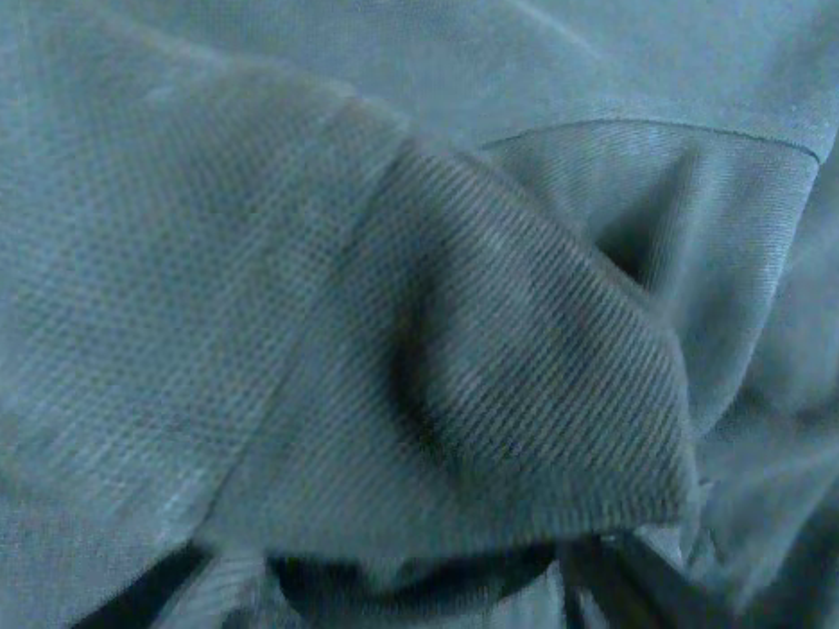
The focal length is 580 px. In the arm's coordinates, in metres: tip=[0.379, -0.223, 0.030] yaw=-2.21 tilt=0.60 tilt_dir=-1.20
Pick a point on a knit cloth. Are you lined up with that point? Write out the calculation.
Knit cloth: at (440, 343)
Where the gripper would land if lowered straight down: (414, 513)
Gap right in the image ≈ -0.001 m
Gap up in the image ≈ 0.029 m
Image right, in the arm's axes = (cos(yaw), sin(yaw)) = (cos(-2.21), sin(-2.21)) = (-0.597, -0.803)
Image up, in the arm's axes = (-sin(yaw), cos(yaw)) = (0.803, -0.597)
Move = gap right * image right + gap up * image up = -0.001 * (-0.597, -0.803) + 0.029 * (0.803, -0.597) = (0.024, -0.017) m
New position = tip + move = (0.379, -0.223) + (0.024, -0.017) = (0.403, -0.240) m
Distance to move = sqrt(0.024^2 + (-0.017)^2) = 0.029 m
Lined up (within 0.02 m)? 0.029 >= 0.02, so no
